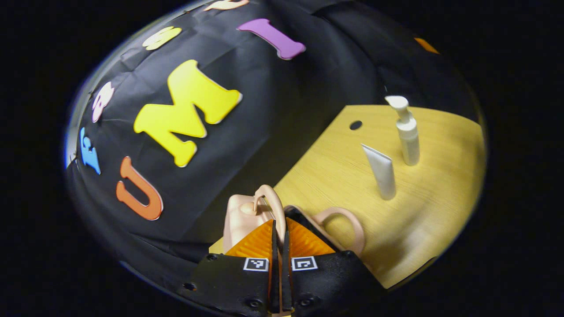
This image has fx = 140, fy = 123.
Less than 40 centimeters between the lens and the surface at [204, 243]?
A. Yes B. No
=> B.
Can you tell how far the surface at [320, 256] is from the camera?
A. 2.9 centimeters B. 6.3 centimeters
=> B.
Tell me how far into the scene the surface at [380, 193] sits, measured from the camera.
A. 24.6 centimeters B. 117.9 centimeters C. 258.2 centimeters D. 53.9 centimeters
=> A.
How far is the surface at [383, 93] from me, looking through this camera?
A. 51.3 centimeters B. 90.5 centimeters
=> A.
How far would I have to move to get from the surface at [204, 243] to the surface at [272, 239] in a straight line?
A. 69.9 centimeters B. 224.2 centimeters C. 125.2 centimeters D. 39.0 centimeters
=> A.
